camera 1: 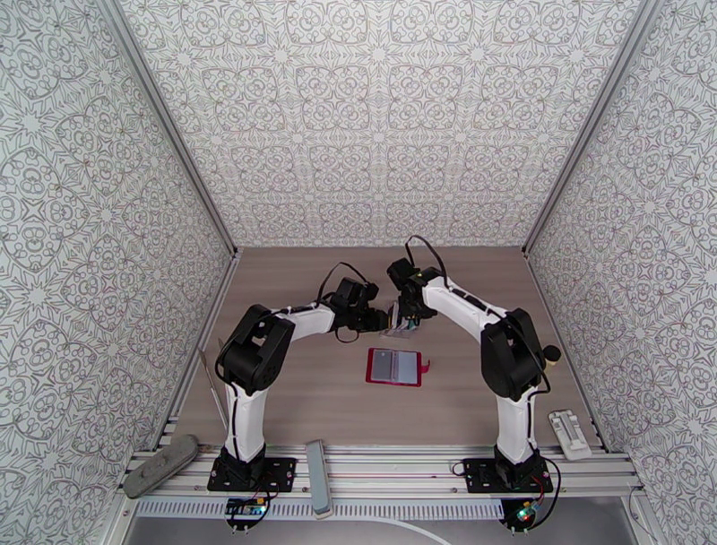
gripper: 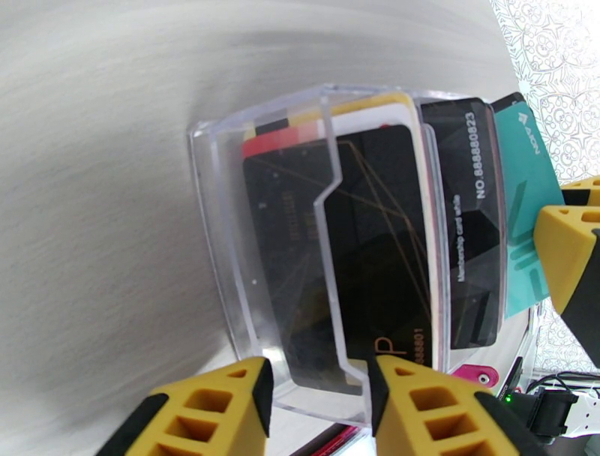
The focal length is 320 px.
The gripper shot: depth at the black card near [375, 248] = 8 centimetres.
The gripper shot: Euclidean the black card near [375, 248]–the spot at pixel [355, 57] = 11 centimetres.
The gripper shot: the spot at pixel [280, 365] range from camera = 11 centimetres.
